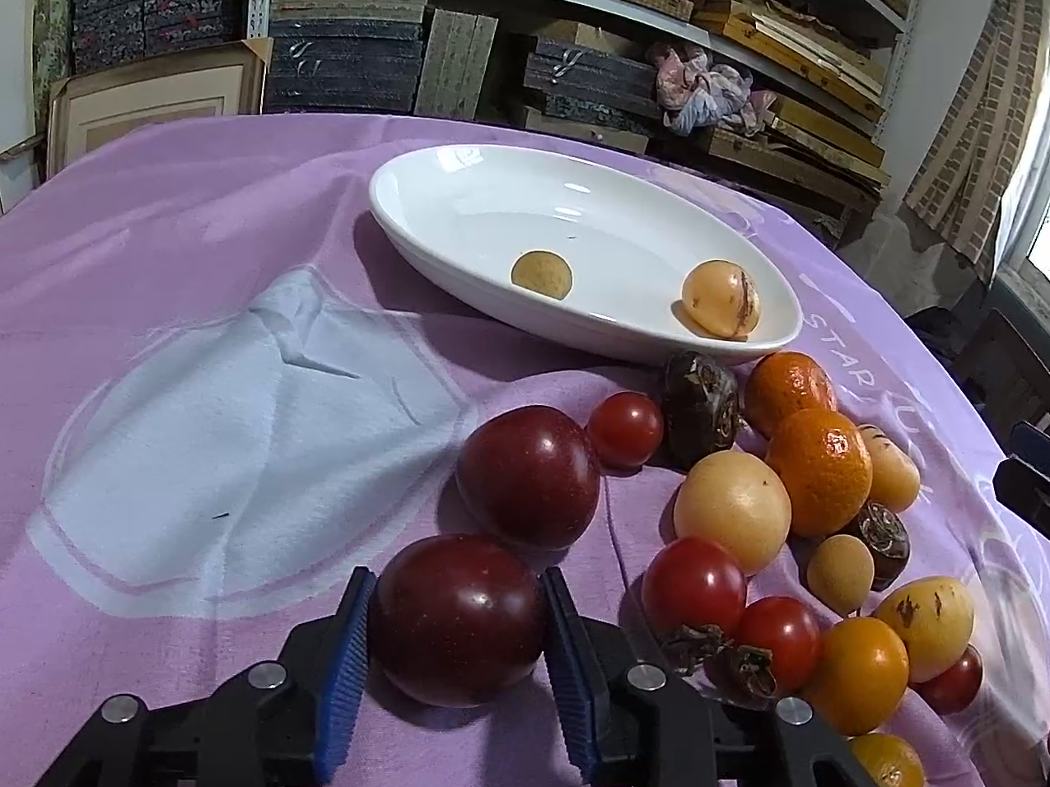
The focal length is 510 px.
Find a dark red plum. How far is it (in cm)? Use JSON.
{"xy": [459, 620], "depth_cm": 9.7}
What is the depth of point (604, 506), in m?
0.161
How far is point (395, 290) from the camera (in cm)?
23.0
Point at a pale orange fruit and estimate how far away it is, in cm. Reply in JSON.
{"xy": [721, 299], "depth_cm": 22.1}
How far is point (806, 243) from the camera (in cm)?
49.6
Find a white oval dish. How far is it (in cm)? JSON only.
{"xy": [457, 196], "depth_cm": 29.9}
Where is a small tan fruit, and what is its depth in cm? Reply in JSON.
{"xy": [540, 274], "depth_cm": 21.2}
